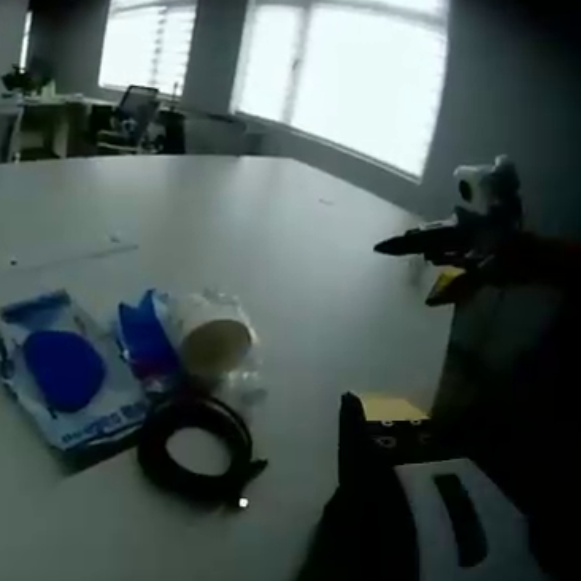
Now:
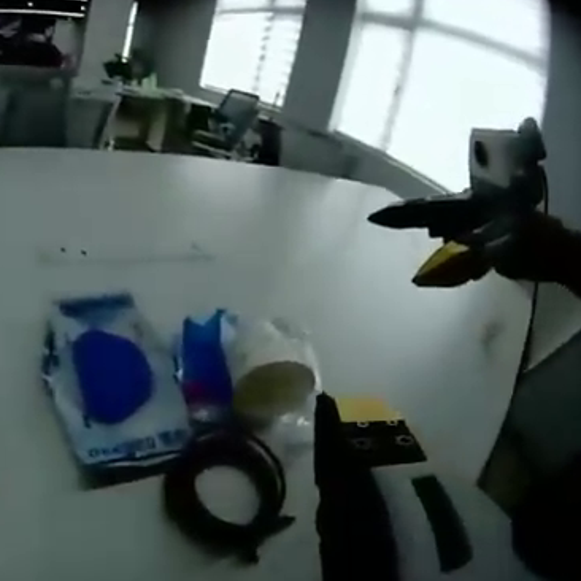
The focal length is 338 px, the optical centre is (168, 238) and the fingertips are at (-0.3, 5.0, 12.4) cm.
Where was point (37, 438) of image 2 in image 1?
[11, 439]
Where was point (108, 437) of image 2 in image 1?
[76, 422]
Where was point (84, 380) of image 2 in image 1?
[41, 377]
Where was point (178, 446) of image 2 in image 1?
[141, 416]
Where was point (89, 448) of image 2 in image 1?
[62, 435]
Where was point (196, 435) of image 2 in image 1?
[154, 404]
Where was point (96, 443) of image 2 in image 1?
[66, 430]
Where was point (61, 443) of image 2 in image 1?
[33, 437]
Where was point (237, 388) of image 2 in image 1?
[180, 355]
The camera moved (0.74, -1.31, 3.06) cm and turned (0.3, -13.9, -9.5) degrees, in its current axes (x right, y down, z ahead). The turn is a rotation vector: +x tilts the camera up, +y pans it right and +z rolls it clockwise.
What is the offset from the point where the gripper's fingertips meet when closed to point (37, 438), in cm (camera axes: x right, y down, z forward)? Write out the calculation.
Same point in image 1: (11, 439)
Lens distortion: too large to triangulate
Estimated depth ~ 24.5 cm
Right of the camera ~ -11.7 cm
Down from the camera ~ 17.8 cm
From the fingertips = (right, down, depth) - fingertips = (-11.7, 17.8, 24.5) - (-0.3, 5.0, 12.4) = (-11.4, 12.8, 12.1) cm
Is that point where the fingertips would close? no
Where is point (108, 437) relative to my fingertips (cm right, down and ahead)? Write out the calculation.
Same point in image 1: (76, 422)
Lens distortion: too large to triangulate
Estimated depth ~ 25.7 cm
Right of the camera ~ -5.3 cm
Down from the camera ~ 17.5 cm
From the fingertips = (right, down, depth) - fingertips = (-5.3, 17.5, 25.7) - (-0.3, 5.0, 12.4) = (-5.0, 12.5, 13.3) cm
Is that point where the fingertips would close? no
